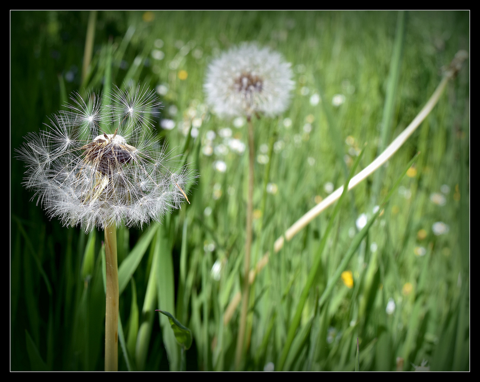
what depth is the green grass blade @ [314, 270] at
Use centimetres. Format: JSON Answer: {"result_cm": 13.5}
